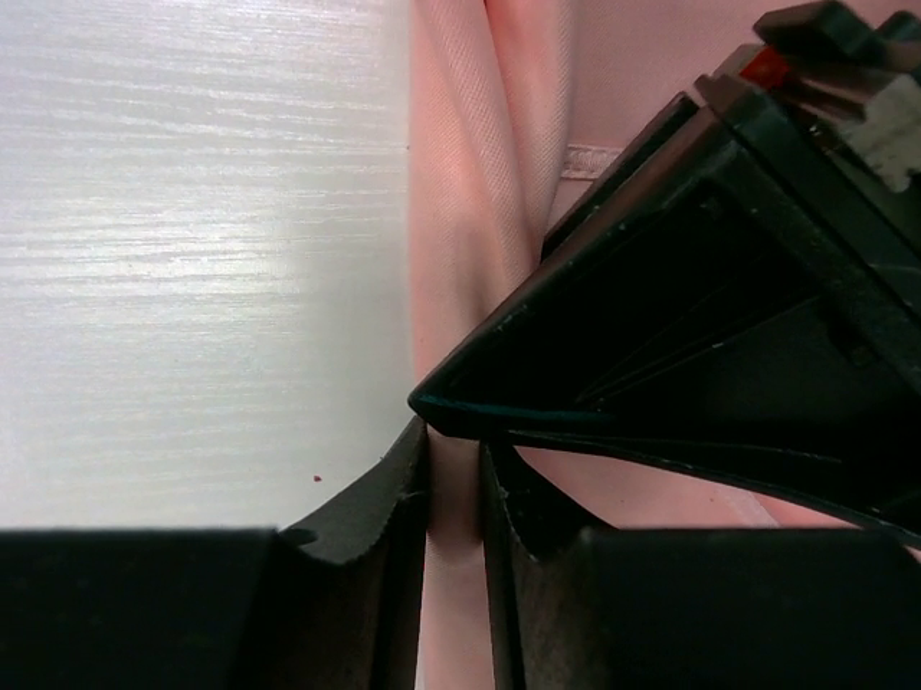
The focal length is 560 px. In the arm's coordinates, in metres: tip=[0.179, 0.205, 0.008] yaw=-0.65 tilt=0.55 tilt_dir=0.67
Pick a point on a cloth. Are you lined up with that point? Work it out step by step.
Cloth: at (525, 85)
Where the gripper would land: (450, 424)
Error right in the picture ≈ 0.016 m
Error up in the picture ≈ 0.081 m
Picture right, in the arm's axes = (cos(yaw), sin(yaw)) = (cos(-0.65), sin(-0.65)) = (0.796, -0.605)
Picture up, in the arm's axes = (-sin(yaw), cos(yaw)) = (0.605, 0.796)
Move = error right * picture right + error up * picture up = 0.016 * (0.796, -0.605) + 0.081 * (0.605, 0.796) = (0.062, 0.055) m
New position = tip + move = (0.179, 0.205) + (0.062, 0.055) = (0.241, 0.260) m
Distance to move = sqrt(0.062^2 + 0.055^2) = 0.083 m
Lined up (within 0.02 m)? 0.083 >= 0.02, so no
